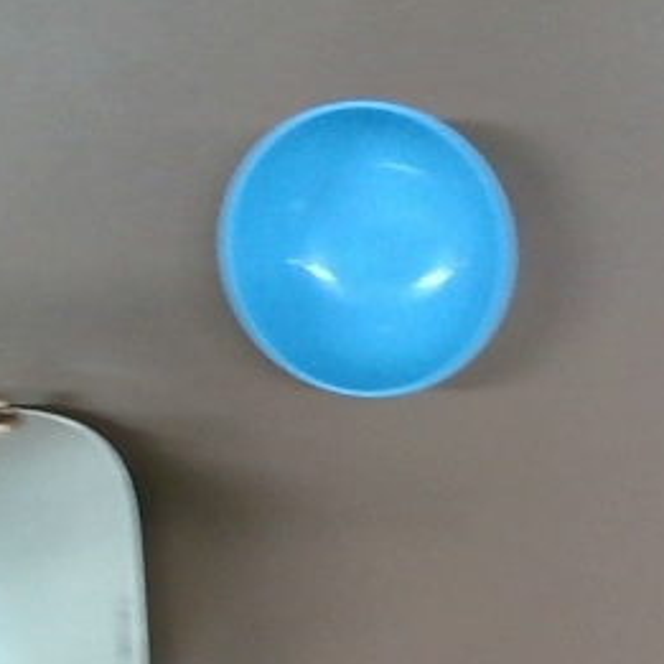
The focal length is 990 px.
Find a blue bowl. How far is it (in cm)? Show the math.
Location: (367, 242)
Edges: (220, 248), (515, 248)
Apparent size = 515 − 220 = 295 px
Actual size ≈ 13.9 cm
Distance = focal length × actual size / apparent size = 990 × 13.9 / 295 = 46.6 cm
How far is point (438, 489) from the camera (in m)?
0.547
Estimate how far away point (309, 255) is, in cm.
50.5
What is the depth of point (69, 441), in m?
0.516
